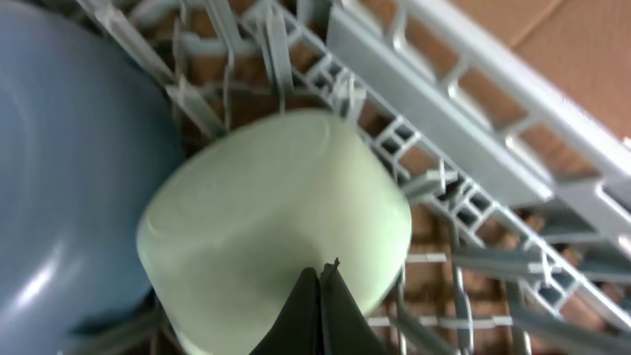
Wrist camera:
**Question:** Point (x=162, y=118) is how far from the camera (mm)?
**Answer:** Close to 165 millimeters.

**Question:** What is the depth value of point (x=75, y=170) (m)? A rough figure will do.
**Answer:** About 0.13 meters.

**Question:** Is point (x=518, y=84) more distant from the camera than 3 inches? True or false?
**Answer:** True.

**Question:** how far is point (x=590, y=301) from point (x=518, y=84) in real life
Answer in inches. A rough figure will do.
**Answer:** It comes to 6 inches.

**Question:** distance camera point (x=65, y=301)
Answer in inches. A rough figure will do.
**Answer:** Around 5 inches.

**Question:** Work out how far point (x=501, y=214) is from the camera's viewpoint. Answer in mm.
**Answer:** Close to 206 millimeters.

